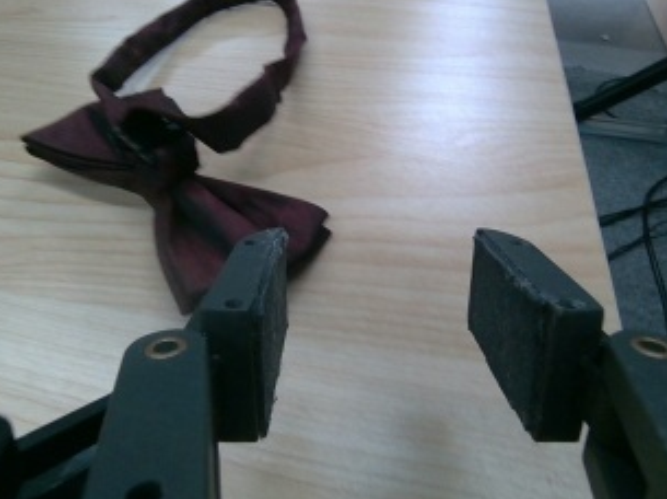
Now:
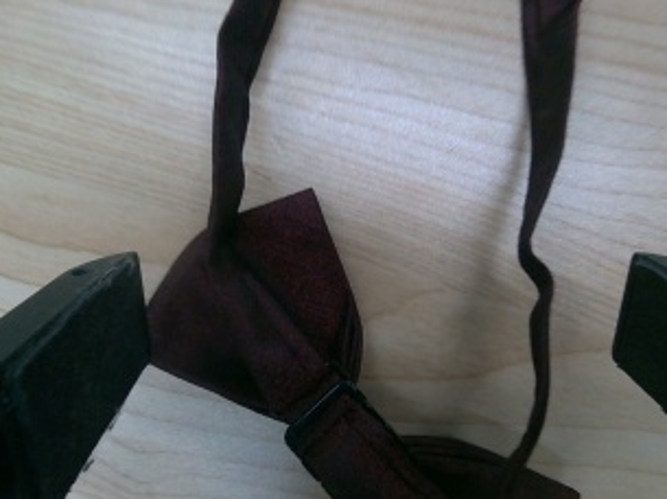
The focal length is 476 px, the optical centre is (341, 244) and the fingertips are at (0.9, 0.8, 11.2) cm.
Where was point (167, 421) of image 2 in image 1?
[26, 218]
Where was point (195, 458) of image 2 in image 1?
[39, 239]
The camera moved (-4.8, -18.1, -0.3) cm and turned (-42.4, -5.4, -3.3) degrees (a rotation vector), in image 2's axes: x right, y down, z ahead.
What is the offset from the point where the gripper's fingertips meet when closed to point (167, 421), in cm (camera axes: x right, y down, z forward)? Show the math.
Match in image 1: (26, 218)
Lens distortion: small
Without the rotation = (26, 218) rotated by (42.4, 5.4, 3.3) degrees = (-13, -249)
Shift in y = -249 − 421 = -670 px
Pixels from centre = -249 − 244 = -493 px
Depth = (focal length × move down − pixels from centre × move ahead) ÷ shift = (476 × (-18.1) − (-493) × (-0.3)) ÷ (-670) = (-8615.6 − 147.9) ÷ (-670) = -8763.5 ÷ (-670) = 13.1 cm
Right of the camera = (x − centre x) × depth ÷ focal length = (167 − 341) × 13.1 ÷ 476 = -4.8 cm
Down from the camera = (y − centre y) × depth ÷ focal length = (421 − 244) × 13.1 ÷ 476 = 4.9 cm
Offset = (right, down, depth) − fingertips = (-4.8, 4.9, 13.1) − (0.9, 0.8, 11.2) = (-5.7, 4.1, 1.9) cm
Between the fingers? no
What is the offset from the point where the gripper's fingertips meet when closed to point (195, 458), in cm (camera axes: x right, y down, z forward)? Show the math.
Match in image 1: (39, 239)
Lens distortion: small
Without the rotation = (39, 239) rotated by (42.4, 5.4, 3.3) degrees = (16, -209)
Shift in y = -209 − 458 = -667 px
Pixels from centre = -209 − 244 = -453 px
Depth = (focal length × move down − pixels from centre × move ahead) ÷ shift = (476 × (-18.1) − (-453) × (-0.3)) ÷ (-667) = (-8615.6 − 135.9) ÷ (-667) = -8751.5 ÷ (-667) = 13.1 cm
Right of the camera = (x − centre x) × depth ÷ focal length = (195 − 341) × 13.1 ÷ 476 = -4.0 cm
Down from the camera = (y − centre y) × depth ÷ focal length = (458 − 244) × 13.1 ÷ 476 = 5.9 cm
Offset = (right, down, depth) − fingertips = (-4.0, 5.9, 13.1) − (0.9, 0.8, 11.2) = (-4.9, 5.1, 1.9) cm
Between the fingers? no
